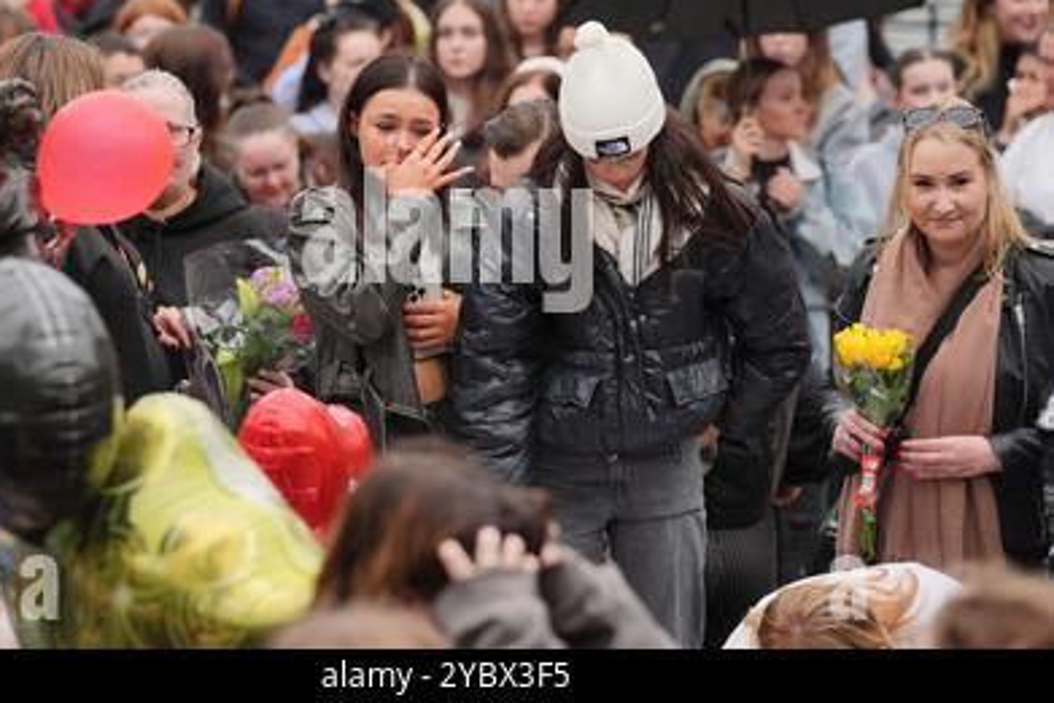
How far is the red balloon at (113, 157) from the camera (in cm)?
910.9
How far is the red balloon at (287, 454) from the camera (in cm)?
825.0
